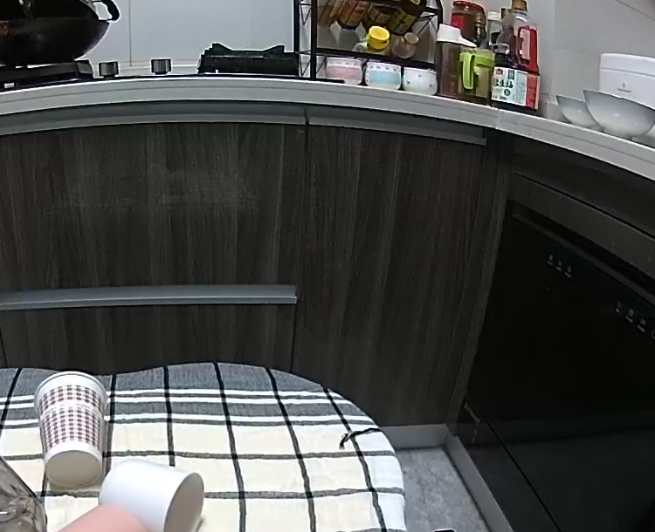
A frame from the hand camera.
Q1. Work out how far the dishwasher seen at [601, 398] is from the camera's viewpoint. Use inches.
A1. 29.2 inches.

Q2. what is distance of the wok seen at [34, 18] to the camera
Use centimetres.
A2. 88.0 centimetres.

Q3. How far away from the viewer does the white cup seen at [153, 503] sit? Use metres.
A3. 0.333 metres.

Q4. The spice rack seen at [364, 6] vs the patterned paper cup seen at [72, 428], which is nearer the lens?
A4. The patterned paper cup.

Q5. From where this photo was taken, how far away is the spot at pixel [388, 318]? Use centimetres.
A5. 111.1 centimetres.

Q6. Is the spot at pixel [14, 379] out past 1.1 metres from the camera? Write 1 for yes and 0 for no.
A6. 0

